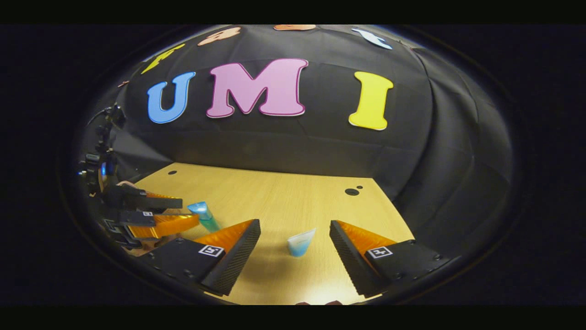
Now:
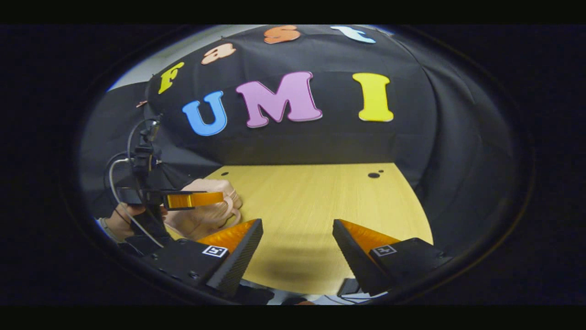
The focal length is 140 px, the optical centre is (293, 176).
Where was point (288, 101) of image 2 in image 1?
[266, 89]
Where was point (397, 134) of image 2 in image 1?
[385, 146]
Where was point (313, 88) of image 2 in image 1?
[303, 78]
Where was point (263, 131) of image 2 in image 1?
[225, 124]
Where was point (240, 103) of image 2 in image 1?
[208, 86]
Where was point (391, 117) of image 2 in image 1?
[384, 126]
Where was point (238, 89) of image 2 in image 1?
[213, 70]
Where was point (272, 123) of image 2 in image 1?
[237, 114]
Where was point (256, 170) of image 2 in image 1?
[209, 173]
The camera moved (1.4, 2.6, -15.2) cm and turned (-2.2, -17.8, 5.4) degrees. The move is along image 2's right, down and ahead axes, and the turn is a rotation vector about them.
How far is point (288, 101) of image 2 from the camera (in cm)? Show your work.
Match in image 1: (266, 89)
Lens distortion: too large to triangulate
Estimated depth ≈ 53.6 cm
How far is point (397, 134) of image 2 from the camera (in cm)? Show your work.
Match in image 1: (385, 146)
Lens distortion: too large to triangulate
Estimated depth ≈ 50.2 cm
